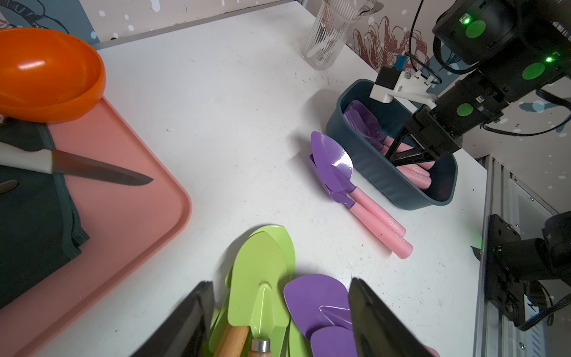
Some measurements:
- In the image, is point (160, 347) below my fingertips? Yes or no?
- yes
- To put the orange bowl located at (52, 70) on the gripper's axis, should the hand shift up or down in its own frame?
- up
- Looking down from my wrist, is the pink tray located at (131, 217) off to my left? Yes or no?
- yes
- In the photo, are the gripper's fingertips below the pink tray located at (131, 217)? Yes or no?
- yes
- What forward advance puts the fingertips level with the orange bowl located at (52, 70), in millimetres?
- 203 millimetres
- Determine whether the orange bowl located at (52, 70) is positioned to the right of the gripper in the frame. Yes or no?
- no
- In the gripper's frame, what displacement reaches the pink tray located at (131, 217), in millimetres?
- 169 millimetres to the left, then 55 millimetres down, then 119 millimetres forward
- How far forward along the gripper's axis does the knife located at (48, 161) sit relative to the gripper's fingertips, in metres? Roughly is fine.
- 0.13 metres
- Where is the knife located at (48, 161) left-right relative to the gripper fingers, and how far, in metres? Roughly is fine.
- 0.25 metres to the left
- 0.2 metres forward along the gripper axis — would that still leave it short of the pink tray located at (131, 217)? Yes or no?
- no
